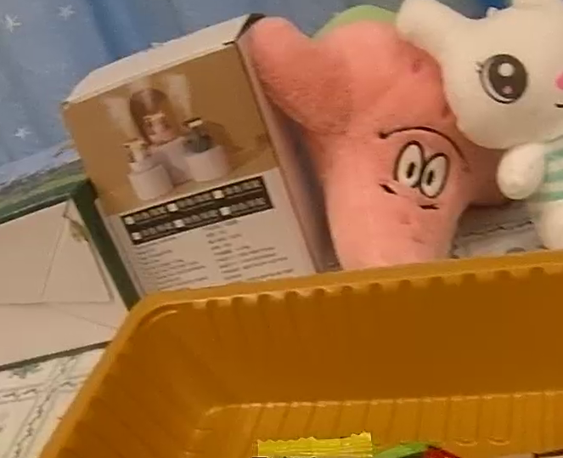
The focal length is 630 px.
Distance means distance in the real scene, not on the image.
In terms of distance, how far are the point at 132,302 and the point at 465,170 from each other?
25.1cm

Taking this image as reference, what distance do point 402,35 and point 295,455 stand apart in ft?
1.03

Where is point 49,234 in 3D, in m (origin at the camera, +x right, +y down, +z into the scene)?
(-0.163, 0.000, 0.427)

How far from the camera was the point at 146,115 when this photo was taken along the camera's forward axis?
0.40 m

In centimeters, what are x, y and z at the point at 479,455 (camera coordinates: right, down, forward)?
(8.8, 10.0, 26.1)

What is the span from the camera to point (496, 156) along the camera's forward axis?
414 mm

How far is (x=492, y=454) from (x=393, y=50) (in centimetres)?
26.1

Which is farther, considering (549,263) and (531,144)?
(531,144)

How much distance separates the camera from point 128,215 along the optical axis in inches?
17.24

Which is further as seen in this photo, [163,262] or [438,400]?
[163,262]

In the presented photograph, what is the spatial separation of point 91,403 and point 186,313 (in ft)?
0.24

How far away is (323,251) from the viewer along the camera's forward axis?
17.63 inches

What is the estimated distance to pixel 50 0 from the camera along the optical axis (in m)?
0.72

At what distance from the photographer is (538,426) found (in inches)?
10.28

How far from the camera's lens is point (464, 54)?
1.164 feet

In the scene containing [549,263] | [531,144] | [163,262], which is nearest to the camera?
[549,263]

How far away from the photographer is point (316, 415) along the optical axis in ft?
1.04
